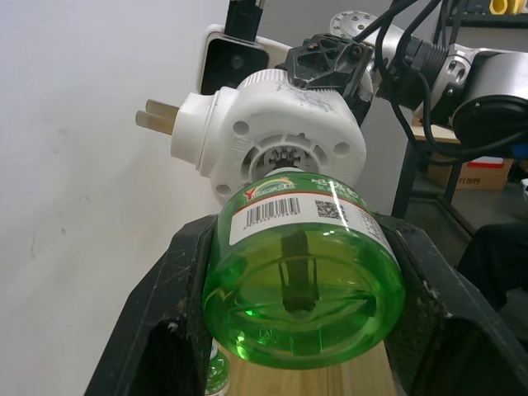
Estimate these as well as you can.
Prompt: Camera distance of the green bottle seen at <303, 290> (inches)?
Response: Roughly 2.7 inches.

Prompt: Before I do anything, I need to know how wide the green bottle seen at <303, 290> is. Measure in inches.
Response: 1.6 inches, roughly.

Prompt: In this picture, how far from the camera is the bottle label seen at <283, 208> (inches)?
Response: The depth is 2.6 inches.

